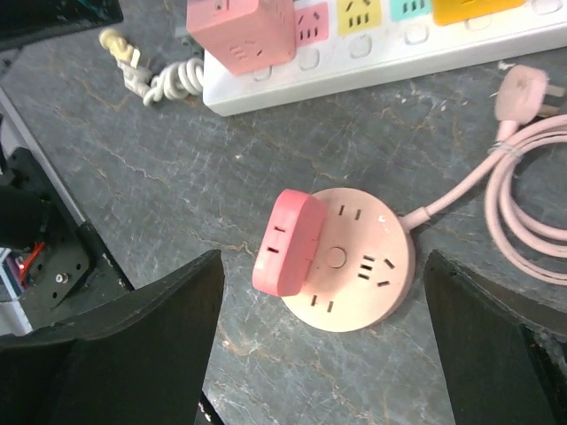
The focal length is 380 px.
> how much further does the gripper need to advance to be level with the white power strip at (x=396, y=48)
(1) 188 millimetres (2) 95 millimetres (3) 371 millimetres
(1)
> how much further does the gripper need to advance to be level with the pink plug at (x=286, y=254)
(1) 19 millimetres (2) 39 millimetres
(2)
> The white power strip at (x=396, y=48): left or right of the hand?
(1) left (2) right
(2)
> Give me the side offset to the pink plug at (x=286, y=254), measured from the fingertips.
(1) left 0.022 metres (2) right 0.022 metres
(1)
